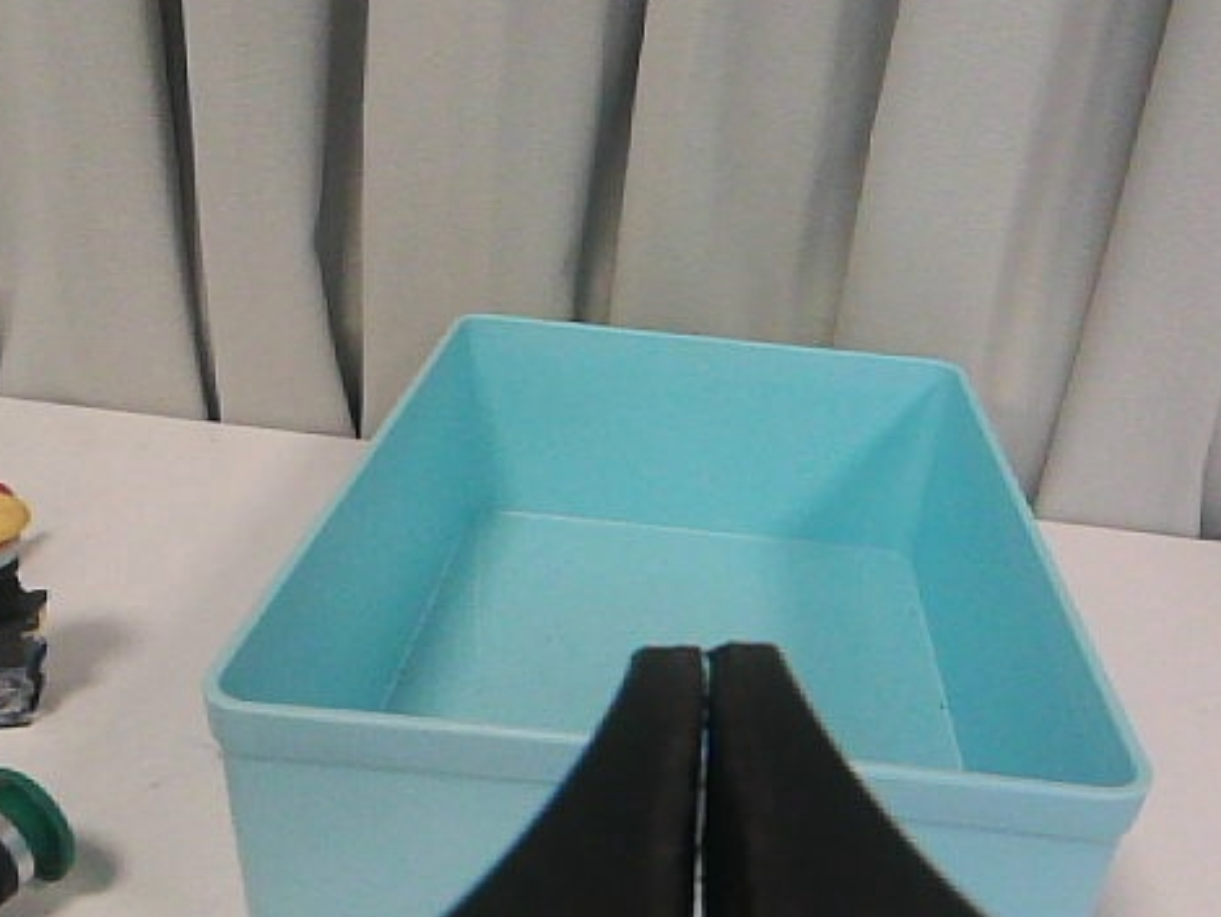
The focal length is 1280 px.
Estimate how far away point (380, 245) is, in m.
0.63
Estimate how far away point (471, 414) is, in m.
0.60
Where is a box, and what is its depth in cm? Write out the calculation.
Pixel: (398, 853)
Opposite edges: (218, 668), (1082, 628)
Span in pixels = sqrt((1082 - 218)^2 + (668 - 628)^2) = 865 px
Physical span: about 24.6 cm
Distance = focal length * physical span / span in pixels = 1280 * 24.6 / 865 = 36.4 cm
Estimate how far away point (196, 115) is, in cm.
61.1
